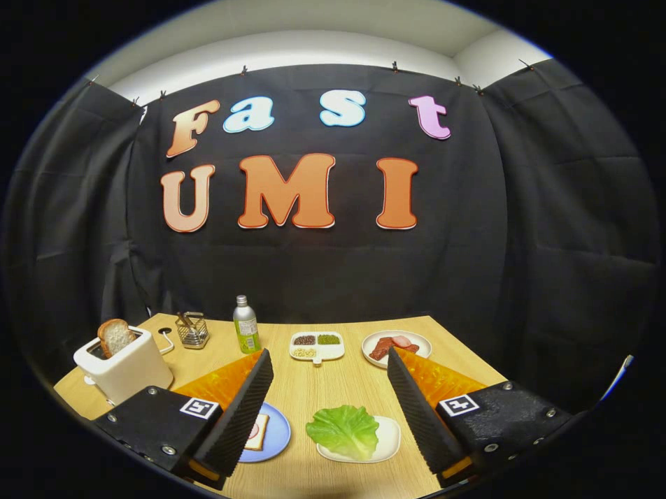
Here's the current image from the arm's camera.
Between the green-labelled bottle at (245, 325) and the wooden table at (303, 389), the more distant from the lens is the green-labelled bottle.
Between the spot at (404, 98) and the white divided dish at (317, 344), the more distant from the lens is the spot at (404, 98).
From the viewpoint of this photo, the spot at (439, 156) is 78.6 centimetres away.
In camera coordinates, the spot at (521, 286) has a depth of 72.3 centimetres.
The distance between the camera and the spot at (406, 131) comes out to 77.0 centimetres.
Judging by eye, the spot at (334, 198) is 80.5 centimetres from the camera.
